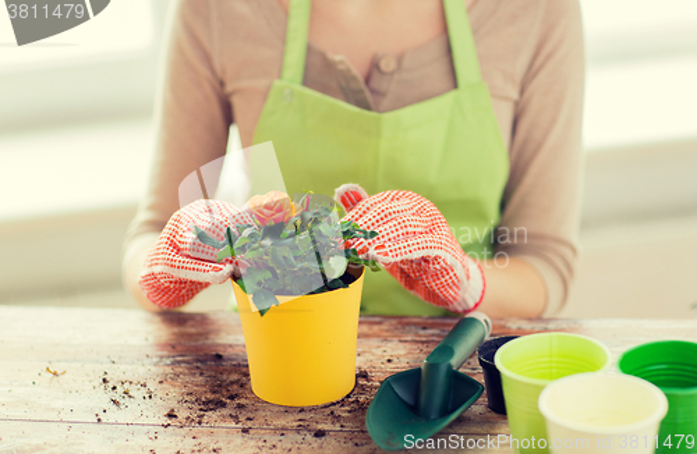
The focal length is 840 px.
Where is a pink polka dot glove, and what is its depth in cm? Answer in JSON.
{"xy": [414, 247], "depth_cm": 81.6}
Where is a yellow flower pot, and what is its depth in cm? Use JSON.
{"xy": [303, 346], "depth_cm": 78.3}
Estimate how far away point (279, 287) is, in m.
0.745
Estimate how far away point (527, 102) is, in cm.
119.0
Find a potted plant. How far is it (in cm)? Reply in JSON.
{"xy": [296, 297], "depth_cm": 75.5}
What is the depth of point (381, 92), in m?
1.159
